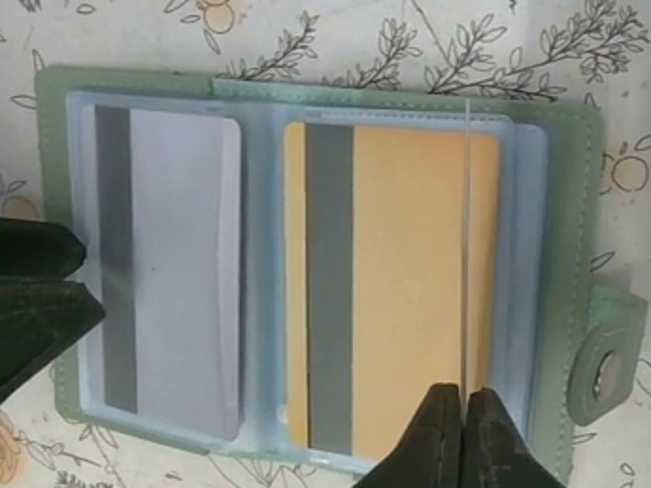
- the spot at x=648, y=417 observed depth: 18.7 centimeters.
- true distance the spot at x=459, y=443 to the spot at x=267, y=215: 11.1 centimeters.
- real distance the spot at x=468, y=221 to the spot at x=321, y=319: 4.8 centimeters.
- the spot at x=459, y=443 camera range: 11.1 centimeters.
